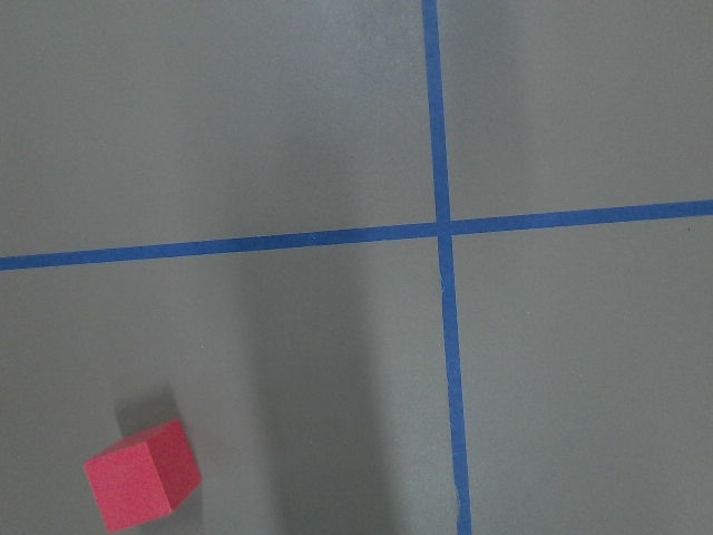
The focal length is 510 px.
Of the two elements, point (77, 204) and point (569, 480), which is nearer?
point (569, 480)

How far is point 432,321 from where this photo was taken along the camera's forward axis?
36.4 cm

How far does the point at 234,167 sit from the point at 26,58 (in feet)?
0.609

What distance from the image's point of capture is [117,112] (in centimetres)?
38.4

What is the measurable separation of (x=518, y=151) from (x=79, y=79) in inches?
12.89

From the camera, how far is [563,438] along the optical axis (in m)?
0.358

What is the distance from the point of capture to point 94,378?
1.293 feet

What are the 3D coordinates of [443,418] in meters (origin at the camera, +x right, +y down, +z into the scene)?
(0.062, 0.109, 0.366)

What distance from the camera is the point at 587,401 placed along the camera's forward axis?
35.5 centimetres

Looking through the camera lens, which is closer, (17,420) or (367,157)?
(367,157)

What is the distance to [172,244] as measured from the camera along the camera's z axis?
0.383m

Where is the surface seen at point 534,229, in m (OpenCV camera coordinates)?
(0.122, -0.025, 0.353)

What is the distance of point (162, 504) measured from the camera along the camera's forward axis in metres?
0.339

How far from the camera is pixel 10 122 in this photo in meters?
0.394

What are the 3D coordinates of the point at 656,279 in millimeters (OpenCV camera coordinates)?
(202, 9, 346)

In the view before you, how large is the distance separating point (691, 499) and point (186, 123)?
44.4 cm

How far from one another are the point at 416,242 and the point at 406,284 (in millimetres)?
31

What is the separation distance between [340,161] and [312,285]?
9.2 centimetres

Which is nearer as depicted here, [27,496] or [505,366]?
[505,366]

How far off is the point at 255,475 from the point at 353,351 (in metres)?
0.120

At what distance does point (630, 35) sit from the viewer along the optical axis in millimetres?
341
